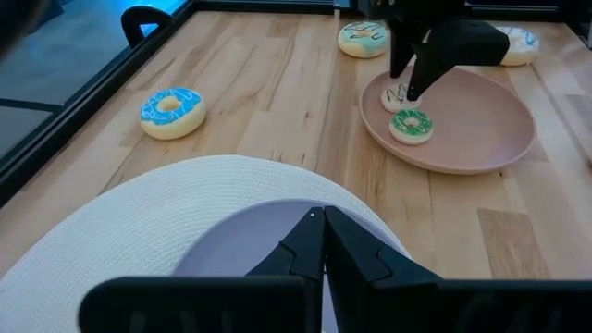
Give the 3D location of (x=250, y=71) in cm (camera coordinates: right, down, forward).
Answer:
(-7.6, -15.6, 47.7)

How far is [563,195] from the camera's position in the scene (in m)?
0.298

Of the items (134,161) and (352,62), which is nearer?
(134,161)

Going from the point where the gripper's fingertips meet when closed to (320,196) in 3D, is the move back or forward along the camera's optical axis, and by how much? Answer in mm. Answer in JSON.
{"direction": "forward", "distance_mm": 197}

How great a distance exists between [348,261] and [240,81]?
16.85 inches

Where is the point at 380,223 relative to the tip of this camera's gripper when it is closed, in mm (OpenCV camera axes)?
(68, 32, 173)

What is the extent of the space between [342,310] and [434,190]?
0.865ft

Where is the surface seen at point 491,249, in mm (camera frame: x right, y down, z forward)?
(172, 71, 264)

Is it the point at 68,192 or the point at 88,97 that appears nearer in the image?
the point at 68,192

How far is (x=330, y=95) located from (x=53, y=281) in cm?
36.9

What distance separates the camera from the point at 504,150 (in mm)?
326

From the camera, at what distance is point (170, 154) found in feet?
1.183

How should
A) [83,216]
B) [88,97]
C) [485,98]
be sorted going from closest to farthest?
[83,216], [485,98], [88,97]

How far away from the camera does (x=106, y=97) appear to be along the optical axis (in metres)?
0.440

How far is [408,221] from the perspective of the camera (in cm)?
28.6

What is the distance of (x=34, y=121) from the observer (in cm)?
182.2

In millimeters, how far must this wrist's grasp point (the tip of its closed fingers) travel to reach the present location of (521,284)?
76

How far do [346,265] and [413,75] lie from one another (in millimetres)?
312

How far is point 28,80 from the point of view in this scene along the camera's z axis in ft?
7.028

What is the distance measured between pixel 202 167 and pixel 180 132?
0.207 ft

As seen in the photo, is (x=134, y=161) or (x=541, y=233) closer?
(x=541, y=233)

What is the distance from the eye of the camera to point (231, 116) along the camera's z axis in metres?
0.404

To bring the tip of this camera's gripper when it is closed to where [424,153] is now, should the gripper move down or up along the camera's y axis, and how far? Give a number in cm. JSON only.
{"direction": "up", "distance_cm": 3.7}

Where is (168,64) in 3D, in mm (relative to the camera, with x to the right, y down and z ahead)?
(-218, -178, 503)

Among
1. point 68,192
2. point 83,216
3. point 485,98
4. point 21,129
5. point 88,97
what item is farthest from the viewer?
point 21,129

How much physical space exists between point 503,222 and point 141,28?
0.662m

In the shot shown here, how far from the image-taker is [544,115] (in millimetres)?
379
